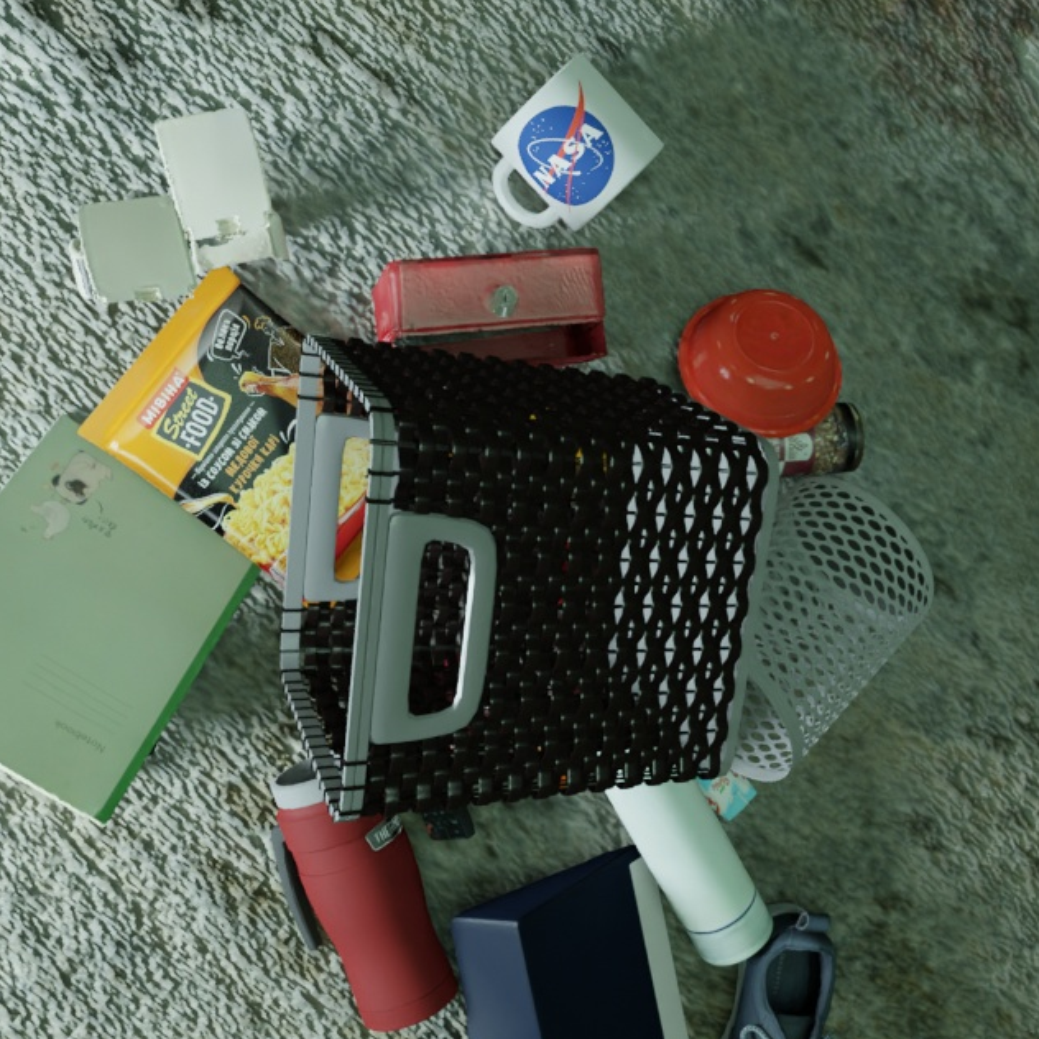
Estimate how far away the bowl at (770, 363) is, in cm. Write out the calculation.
Opposite edges: (678, 363), (841, 363)
Physical size across the view ≈ 12.4 cm
Size in the image = 841 - 678 = 163 px
Focal length ≈ 1510 px
Depth = focal length × physical size / size in the image = 1510 × 12.4 / 163 = 114.9 cm
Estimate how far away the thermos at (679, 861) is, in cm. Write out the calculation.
Opposite edges: (645, 785), (748, 959)
Physical size across the view ≈ 15.5 cm
Size in the image = √((748 - 645)² + (959 - 785)²) = 202 px
Depth = focal length × physical size / size in the image = 1510 × 15.5 / 202 = 115.9 cm
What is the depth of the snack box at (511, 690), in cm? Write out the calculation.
Opposite edges: (411, 674), (591, 674)
Physical size across the view ≈ 13.6 cm
Size in the image = 591 - 411 = 180 px
Depth = focal length × physical size / size in the image = 1510 × 13.6 / 180 = 114.1 cm
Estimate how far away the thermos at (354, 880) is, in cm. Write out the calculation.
Opposite edges: (304, 761), (398, 1030)
Physical size across the view ≈ 21.2 cm
Size in the image = √((398 - 304)² + (1030 - 761)²) = 285 px
Depth = focal length × physical size / size in the image = 1510 × 21.2 / 285 = 112.3 cm
